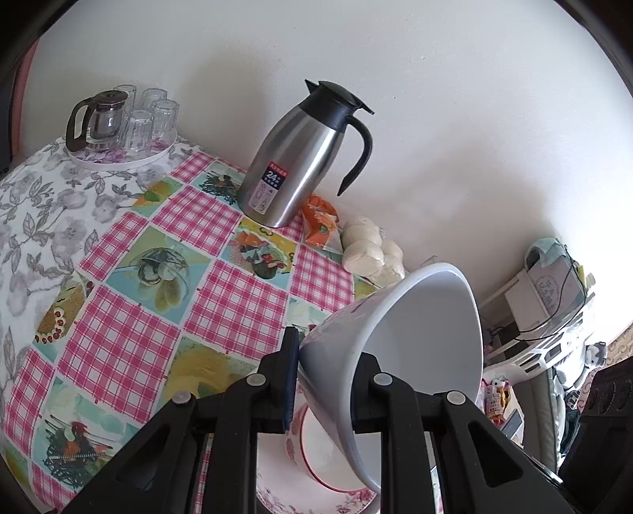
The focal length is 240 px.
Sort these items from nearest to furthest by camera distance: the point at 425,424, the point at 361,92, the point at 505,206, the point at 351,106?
the point at 425,424 < the point at 351,106 < the point at 361,92 < the point at 505,206

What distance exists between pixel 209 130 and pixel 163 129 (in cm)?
12.4

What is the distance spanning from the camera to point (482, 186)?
495 mm

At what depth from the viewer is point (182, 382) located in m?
0.22

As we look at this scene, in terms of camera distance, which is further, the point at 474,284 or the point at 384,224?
the point at 474,284

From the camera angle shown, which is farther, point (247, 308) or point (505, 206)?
point (505, 206)

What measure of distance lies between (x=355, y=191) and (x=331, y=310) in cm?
30.9

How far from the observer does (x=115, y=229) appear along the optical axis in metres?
0.26

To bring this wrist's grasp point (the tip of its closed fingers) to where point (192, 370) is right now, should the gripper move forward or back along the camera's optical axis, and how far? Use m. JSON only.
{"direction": "forward", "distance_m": 0.102}

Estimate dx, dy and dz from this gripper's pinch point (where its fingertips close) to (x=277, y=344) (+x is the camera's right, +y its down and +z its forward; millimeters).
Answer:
(-51, 64, 187)

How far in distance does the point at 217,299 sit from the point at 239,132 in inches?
15.57

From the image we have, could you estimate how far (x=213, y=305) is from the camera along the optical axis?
298 mm

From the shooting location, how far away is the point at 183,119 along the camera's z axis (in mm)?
440

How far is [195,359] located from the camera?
242 millimetres

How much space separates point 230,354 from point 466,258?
0.71 meters

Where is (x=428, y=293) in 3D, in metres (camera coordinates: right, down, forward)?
(0.066, 0.013, 0.131)

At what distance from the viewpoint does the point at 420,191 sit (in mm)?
538

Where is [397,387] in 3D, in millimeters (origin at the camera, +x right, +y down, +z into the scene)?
(28, 39, 72)

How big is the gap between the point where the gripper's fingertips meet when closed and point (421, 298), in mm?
67

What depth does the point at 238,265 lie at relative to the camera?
356mm

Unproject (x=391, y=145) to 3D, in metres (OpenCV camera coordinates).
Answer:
(0.170, -0.282, 0.471)

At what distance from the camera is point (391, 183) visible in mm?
535

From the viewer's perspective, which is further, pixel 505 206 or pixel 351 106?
pixel 505 206

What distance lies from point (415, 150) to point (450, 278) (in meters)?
0.48

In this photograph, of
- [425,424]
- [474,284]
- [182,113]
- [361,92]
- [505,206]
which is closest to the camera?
[425,424]

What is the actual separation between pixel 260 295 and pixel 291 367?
0.887 feet

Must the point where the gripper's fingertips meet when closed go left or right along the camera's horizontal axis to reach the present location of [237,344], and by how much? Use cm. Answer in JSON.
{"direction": "left", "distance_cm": 9.9}
